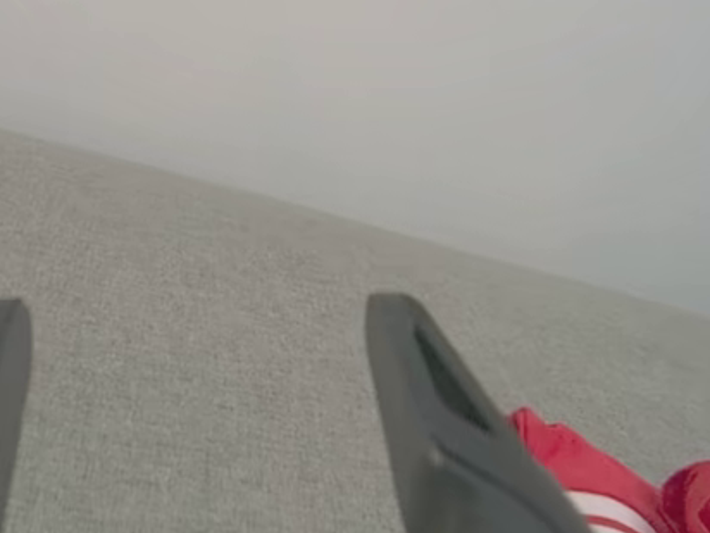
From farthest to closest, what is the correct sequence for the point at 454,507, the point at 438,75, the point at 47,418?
1. the point at 438,75
2. the point at 47,418
3. the point at 454,507

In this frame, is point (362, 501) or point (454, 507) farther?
point (362, 501)

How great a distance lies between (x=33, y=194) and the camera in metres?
0.385

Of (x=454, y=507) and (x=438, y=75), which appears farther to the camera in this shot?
(x=438, y=75)

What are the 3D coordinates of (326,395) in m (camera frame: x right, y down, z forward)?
(-0.012, 0.049, 0.331)

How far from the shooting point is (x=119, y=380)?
0.970 ft

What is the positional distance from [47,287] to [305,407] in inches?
4.40

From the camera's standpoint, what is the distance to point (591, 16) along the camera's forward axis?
2.145ft

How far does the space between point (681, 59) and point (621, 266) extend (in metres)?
0.190

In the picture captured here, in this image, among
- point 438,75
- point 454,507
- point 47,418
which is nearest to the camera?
point 454,507

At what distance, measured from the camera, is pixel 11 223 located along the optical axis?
356mm

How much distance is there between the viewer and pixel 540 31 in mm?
653

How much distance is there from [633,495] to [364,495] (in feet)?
0.282

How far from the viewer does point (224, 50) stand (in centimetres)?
61.6

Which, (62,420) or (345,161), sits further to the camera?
(345,161)

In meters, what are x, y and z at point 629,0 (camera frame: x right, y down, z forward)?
(0.202, -0.198, 0.651)

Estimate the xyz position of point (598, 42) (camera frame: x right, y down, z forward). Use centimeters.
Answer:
(18.3, -17.1, 66.6)

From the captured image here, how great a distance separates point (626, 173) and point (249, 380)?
50.6 cm

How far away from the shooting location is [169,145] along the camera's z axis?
0.648 metres

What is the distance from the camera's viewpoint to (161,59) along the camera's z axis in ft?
2.003

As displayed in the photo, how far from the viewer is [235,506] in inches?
10.68

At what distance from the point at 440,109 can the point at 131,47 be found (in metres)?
0.245
